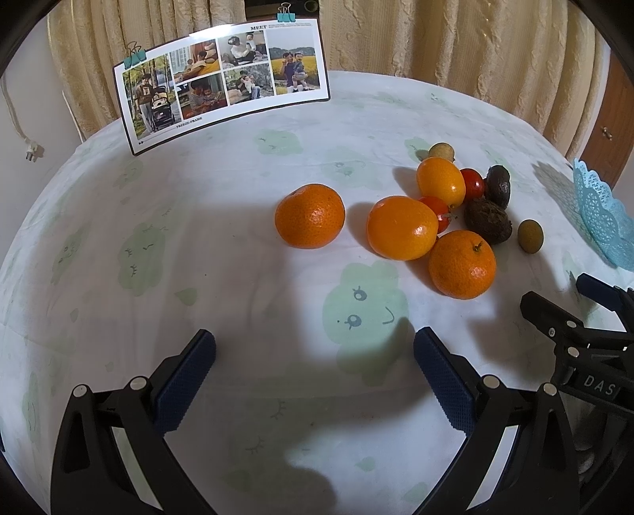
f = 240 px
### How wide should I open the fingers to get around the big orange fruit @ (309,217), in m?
0.038 meters

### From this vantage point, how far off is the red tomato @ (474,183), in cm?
15.5 centimeters

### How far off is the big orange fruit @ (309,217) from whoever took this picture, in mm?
121 millimeters

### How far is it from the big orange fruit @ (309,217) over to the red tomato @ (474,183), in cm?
13.9 centimeters

